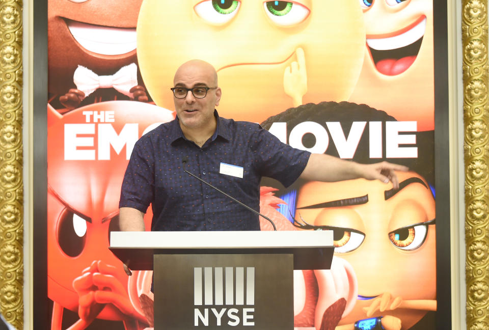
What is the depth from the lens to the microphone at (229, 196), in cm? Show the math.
Edges: (184, 167), (276, 227)
True size across the line of sight: about 30.1 cm
Size in pixels = sqrt((276 - 184)^2 + (227 - 167)^2) = 110 px
Focal length: about 1360 px
Depth = focal length * true size / size in pixels = 1360 * 30.1 / 110 = 372.1 cm
